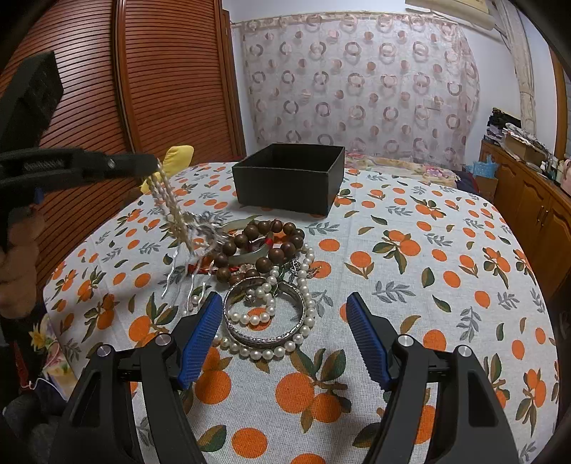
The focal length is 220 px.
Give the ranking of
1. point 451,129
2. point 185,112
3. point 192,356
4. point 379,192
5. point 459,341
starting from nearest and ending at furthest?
point 192,356
point 459,341
point 379,192
point 185,112
point 451,129

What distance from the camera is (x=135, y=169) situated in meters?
0.13

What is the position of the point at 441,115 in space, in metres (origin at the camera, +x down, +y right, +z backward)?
(-1.120, 1.411, -1.348)

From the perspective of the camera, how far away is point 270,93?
187.0 centimetres

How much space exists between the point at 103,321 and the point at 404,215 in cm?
36.9

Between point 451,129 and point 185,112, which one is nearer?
point 185,112

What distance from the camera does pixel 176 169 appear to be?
0.62m

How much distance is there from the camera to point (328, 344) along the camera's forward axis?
13.8cm

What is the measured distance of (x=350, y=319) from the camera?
0.356ft

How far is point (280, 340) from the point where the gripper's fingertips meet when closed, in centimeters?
3.1

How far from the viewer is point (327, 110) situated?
1.80 m

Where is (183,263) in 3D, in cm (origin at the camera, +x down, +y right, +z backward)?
(2.4, -10.8, -21.7)

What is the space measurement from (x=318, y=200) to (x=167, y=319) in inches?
7.99

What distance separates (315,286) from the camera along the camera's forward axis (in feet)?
0.59

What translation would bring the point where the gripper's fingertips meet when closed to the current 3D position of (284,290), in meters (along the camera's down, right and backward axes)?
(0.004, 0.000, -0.047)

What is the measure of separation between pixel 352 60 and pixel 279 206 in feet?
6.65

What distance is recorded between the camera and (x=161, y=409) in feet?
0.13

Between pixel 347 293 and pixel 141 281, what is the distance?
0.679 feet

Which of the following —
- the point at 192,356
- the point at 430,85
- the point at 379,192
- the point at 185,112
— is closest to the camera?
the point at 192,356

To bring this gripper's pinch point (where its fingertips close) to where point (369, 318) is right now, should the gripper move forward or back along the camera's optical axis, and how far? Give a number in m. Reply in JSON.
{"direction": "back", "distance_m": 0.040}

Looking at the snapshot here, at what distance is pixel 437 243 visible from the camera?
20.5 cm

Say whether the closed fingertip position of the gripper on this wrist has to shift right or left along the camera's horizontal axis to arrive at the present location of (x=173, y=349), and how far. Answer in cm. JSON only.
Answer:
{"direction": "left", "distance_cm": 4.2}

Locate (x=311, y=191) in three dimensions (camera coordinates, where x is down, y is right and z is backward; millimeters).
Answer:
(-57, 32, -249)

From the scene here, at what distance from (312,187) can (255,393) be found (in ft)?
0.69

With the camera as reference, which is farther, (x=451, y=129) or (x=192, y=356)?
(x=451, y=129)

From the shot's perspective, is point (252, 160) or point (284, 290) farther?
point (252, 160)

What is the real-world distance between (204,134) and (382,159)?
3.534 ft
